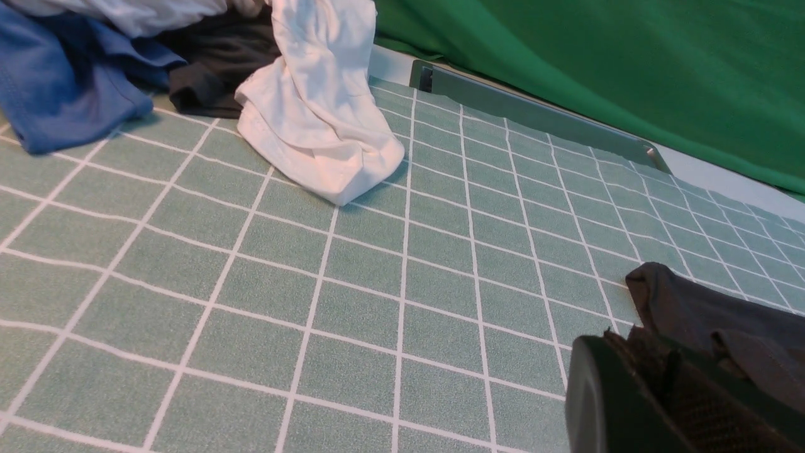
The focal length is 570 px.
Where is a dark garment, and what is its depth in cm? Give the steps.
Location: (224, 44)
Opposite edges: (170, 77), (280, 54)
Size in the image = sqrt((280 - 170)^2 + (77 - 54)^2) = 112 px
Physical size ≈ 8.1 cm
Distance from the camera = focal length * physical size / size in the image = 570 * 8.1 / 112 = 41.2 cm
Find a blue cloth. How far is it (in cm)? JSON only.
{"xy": [71, 96], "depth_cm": 33.5}
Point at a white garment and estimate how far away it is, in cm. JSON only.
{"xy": [311, 123], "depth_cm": 39.7}
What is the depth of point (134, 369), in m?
0.230
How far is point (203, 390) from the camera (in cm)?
23.4
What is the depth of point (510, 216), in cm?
42.6
